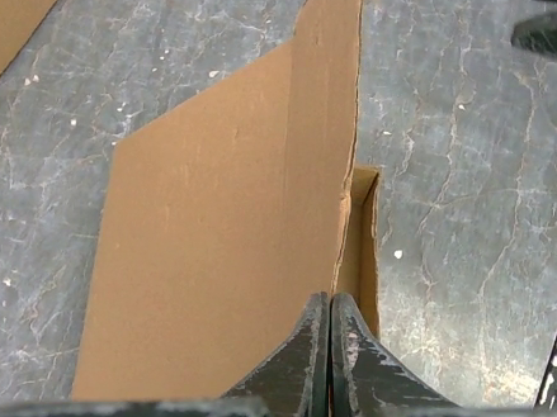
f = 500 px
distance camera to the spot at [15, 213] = 404 mm
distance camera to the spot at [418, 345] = 378 mm
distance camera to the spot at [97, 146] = 425 mm
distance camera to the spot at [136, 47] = 457 mm
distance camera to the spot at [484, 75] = 463 mm
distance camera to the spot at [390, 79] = 457 mm
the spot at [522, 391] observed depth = 368 mm
